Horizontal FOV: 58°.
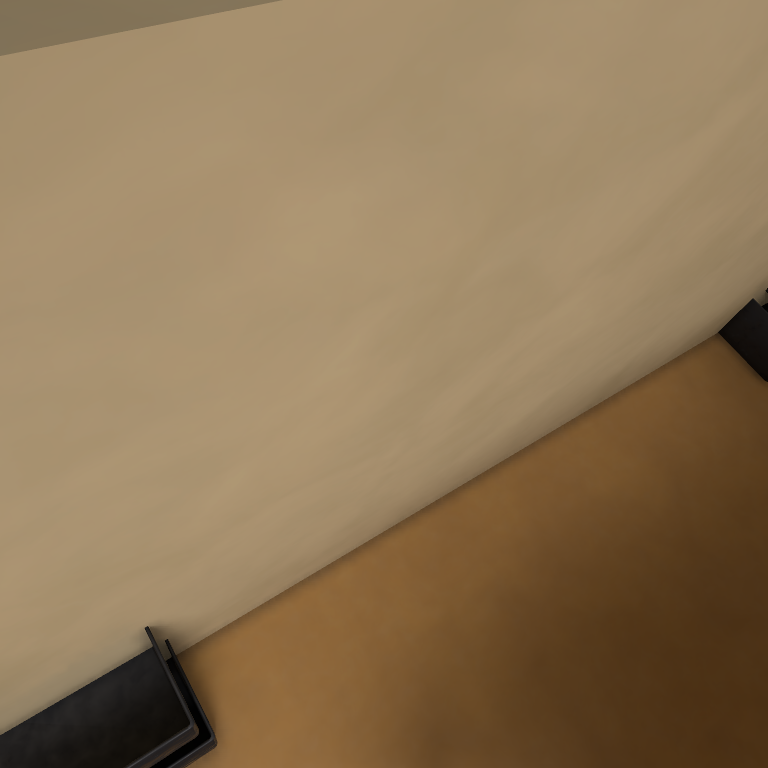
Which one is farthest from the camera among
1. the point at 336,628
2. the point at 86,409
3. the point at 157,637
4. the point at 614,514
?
the point at 614,514

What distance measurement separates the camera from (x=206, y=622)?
1705 mm

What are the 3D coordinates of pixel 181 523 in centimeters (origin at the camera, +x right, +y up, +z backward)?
(-31.6, -21.8, -108.8)

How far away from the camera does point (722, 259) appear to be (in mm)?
1770

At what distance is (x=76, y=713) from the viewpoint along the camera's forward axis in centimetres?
149.9

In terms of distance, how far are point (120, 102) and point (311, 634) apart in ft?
5.49

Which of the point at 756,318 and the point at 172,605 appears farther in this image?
the point at 756,318

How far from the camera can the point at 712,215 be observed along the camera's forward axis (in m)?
1.41

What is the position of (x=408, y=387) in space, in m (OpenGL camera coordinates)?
(0.042, -0.006, -1.187)

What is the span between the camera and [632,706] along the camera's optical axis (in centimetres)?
193.6

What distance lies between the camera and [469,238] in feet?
2.87

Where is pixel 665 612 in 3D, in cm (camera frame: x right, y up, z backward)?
(84.6, -68.7, -209.5)

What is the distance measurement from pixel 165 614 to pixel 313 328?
897 mm

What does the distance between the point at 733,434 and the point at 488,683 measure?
4.237ft

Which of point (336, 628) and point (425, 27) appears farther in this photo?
point (336, 628)

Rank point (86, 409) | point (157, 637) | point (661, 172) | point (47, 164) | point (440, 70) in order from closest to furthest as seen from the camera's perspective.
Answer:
point (47, 164), point (440, 70), point (86, 409), point (661, 172), point (157, 637)

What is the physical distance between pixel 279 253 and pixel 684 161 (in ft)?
2.42

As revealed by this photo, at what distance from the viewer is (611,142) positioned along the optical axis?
0.89m

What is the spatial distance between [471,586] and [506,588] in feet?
0.35

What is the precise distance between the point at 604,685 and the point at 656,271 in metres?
1.18

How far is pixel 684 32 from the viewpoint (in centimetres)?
77.6

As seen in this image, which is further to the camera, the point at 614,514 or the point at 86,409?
the point at 614,514

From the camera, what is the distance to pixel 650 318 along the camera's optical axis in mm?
1837
